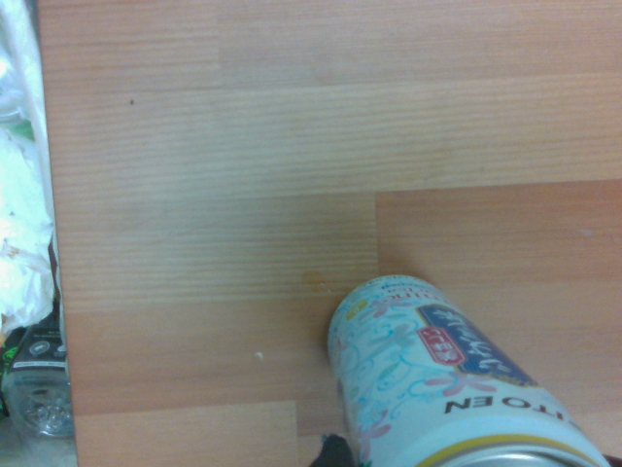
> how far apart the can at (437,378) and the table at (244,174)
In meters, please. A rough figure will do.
About 0.13 metres
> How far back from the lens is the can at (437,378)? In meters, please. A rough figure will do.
About 0.14 metres
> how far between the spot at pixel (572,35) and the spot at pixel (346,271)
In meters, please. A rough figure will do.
About 0.14 metres
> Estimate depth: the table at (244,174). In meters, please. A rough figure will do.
About 0.24 metres
